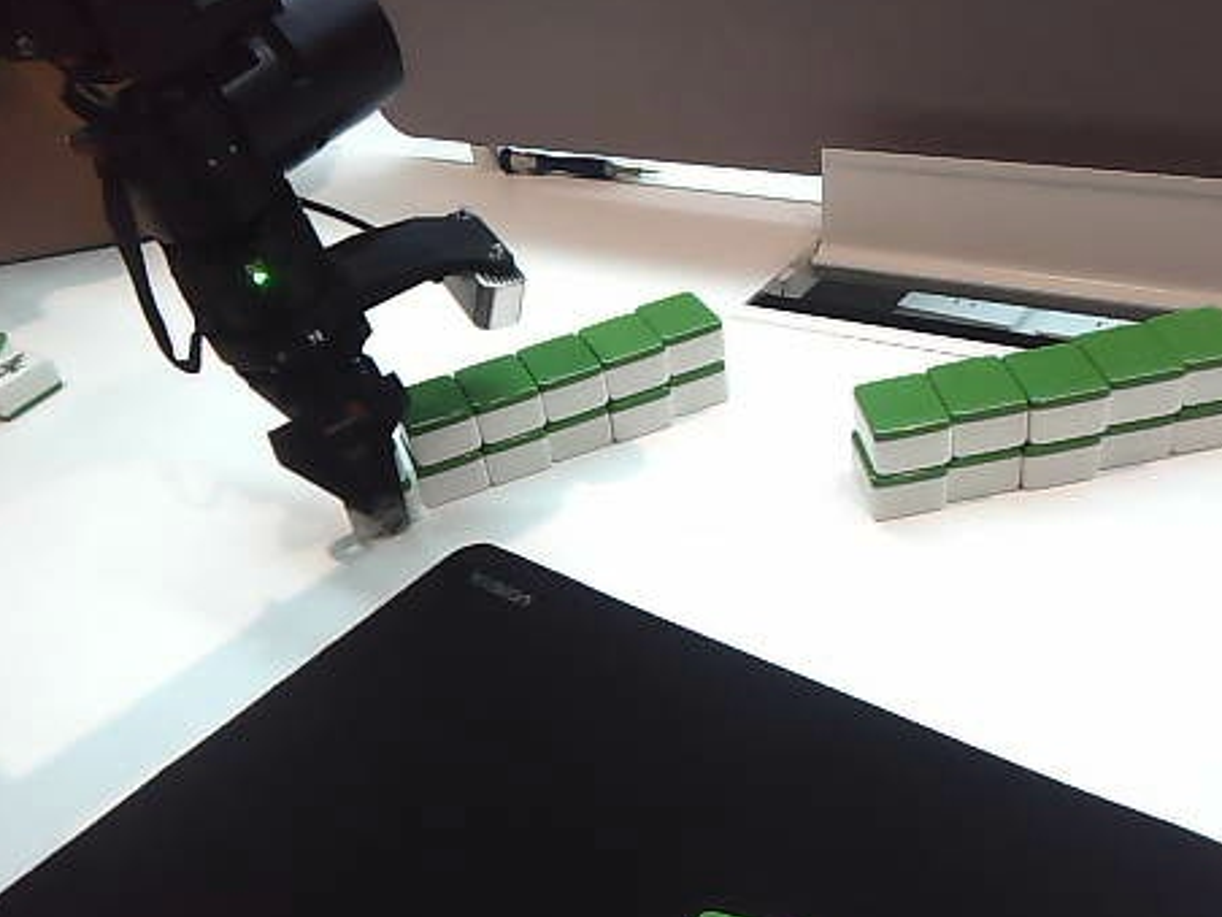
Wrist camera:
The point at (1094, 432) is 2.3 centimetres above the table.
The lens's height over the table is 32.1 centimetres.
